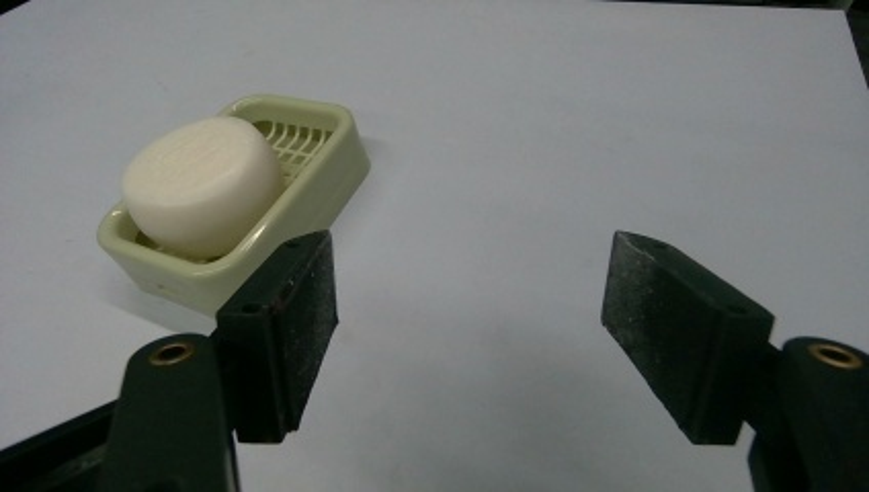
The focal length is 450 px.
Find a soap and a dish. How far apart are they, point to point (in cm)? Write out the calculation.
Soap: at (203, 185), depth: about 18.2 cm
Dish: at (335, 171), depth: about 22.3 cm
Offset in the image plane: about 4.7 cm
Depth offset = 22.3 - 18.2 = 4.1 cm
Straight-line distance = sqrt(offset in the image plane^2 + depth offset^2) = sqrt(4.7^2 + 4.1^2) = 6.2 cm
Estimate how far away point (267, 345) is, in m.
0.069
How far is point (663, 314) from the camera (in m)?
0.082
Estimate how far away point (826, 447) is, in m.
0.051
